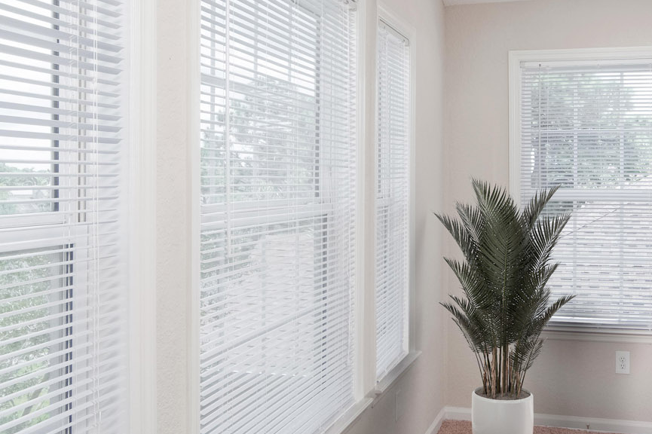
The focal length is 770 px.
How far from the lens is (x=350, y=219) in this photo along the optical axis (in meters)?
2.71

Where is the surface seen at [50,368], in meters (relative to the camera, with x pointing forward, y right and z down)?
(1.28, -0.44, 0.25)

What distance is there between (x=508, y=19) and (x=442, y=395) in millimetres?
2130

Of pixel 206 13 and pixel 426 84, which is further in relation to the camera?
pixel 426 84

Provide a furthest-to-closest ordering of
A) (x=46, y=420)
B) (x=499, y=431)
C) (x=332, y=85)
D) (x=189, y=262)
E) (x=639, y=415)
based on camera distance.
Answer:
(x=639, y=415)
(x=499, y=431)
(x=332, y=85)
(x=189, y=262)
(x=46, y=420)

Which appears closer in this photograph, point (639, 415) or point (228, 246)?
point (228, 246)

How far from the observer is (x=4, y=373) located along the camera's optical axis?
1189 millimetres

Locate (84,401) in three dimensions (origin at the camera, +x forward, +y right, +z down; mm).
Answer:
(1360, -412, 318)

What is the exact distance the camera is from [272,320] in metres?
2.13

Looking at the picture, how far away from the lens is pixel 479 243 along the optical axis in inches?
135

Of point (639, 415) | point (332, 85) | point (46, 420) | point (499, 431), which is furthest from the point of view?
point (639, 415)

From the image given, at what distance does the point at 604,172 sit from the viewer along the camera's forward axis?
161 inches

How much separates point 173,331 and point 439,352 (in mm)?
2800

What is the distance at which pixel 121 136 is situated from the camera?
1.44m

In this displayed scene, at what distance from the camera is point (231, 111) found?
187 cm

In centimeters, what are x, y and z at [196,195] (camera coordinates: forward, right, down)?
(166, -27, -4)

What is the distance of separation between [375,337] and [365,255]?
34 cm

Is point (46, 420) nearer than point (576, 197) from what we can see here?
Yes

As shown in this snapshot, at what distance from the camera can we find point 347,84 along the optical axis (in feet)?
8.80

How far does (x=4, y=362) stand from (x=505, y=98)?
137 inches

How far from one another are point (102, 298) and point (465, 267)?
2326 mm

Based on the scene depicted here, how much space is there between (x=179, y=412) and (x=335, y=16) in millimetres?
1500

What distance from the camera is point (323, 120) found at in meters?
2.47
